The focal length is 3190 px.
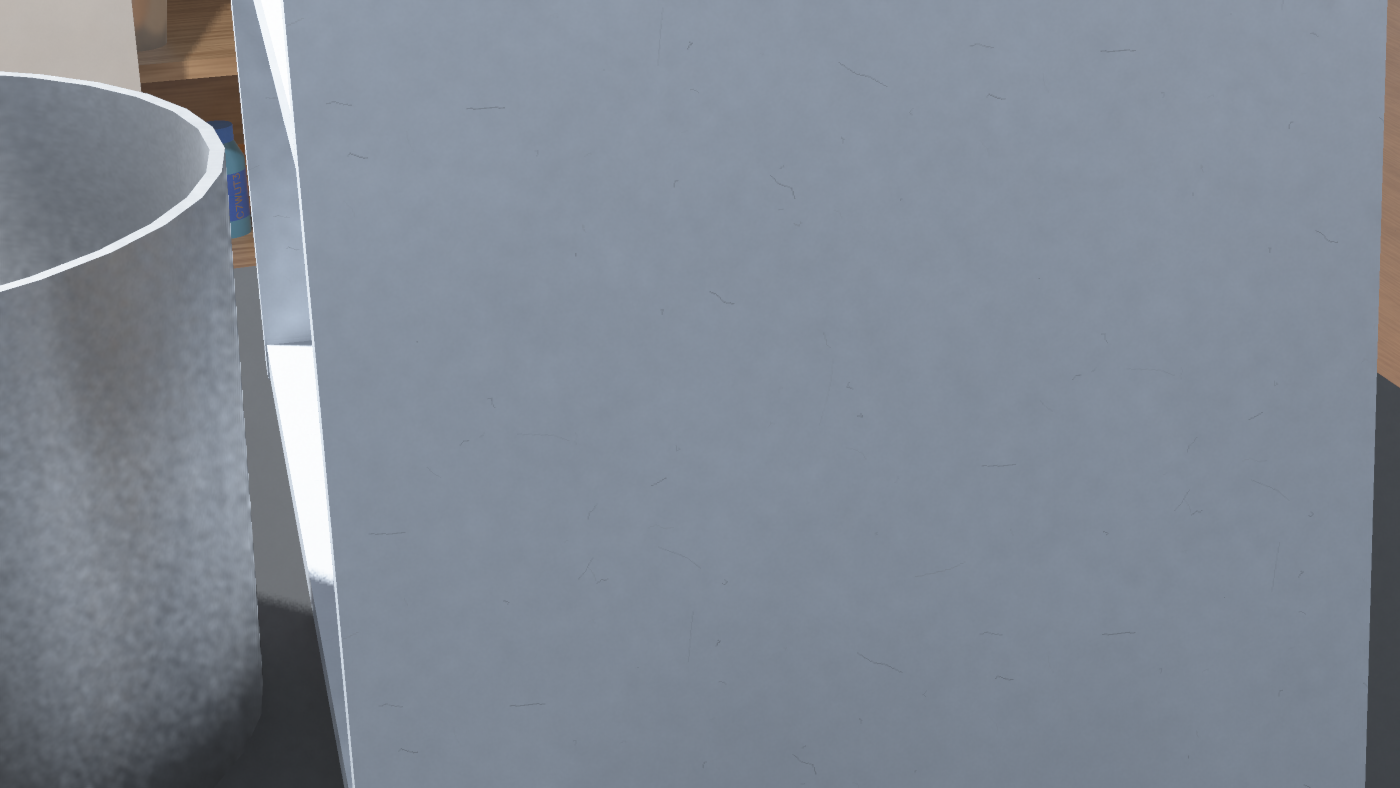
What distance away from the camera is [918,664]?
564 mm

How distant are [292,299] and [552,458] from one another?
0.315 m

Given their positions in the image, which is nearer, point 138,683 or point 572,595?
point 572,595

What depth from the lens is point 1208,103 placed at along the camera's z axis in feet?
1.770

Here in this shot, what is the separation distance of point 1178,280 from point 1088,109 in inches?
1.40

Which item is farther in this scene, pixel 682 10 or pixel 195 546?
pixel 195 546

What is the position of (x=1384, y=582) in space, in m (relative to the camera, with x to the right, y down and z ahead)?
(0.148, 0.041, 0.688)

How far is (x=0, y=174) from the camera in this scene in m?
0.702

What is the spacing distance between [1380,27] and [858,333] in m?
0.103

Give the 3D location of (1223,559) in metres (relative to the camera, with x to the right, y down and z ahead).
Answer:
(0.093, 0.030, 0.569)

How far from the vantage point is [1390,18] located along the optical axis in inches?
158.93

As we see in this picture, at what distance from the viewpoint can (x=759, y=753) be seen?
0.564 metres

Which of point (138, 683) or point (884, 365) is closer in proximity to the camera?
point (884, 365)

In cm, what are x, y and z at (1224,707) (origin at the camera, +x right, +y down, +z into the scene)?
(9.5, 5.7, 57.9)

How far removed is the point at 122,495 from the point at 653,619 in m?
0.103

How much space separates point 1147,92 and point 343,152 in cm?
13.5

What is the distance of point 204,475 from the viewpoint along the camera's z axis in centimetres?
60.5

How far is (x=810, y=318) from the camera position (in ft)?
1.769

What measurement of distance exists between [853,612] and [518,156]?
0.338 feet

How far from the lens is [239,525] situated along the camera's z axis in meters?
0.629

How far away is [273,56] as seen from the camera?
584 mm
